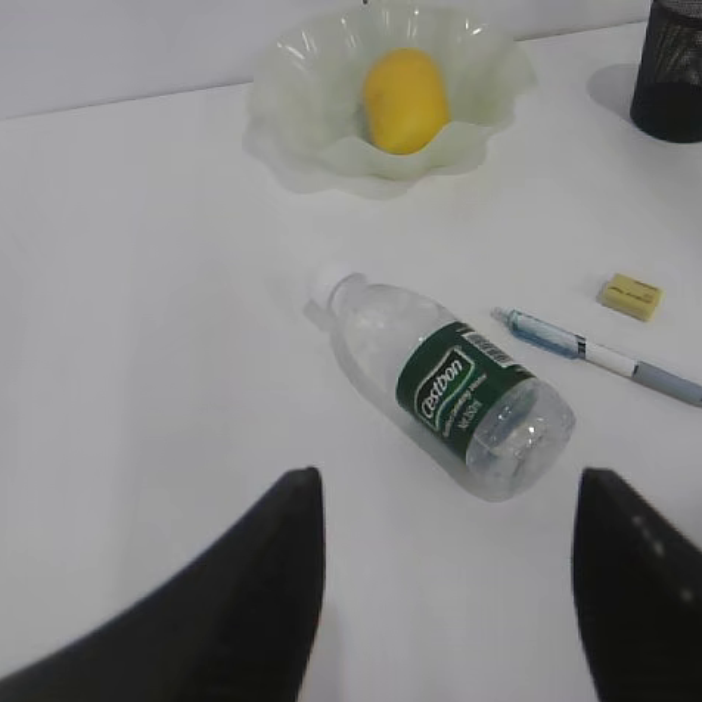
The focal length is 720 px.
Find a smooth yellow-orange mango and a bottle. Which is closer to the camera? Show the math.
Smooth yellow-orange mango: pixel (403, 92), depth ≈ 53.7 cm
Bottle: pixel (481, 404), depth ≈ 35.5 cm
Compare the depths: 35.5 < 53.7
Closer to the camera: bottle
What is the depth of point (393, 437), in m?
0.406
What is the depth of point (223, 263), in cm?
50.2
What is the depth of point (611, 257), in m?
0.495
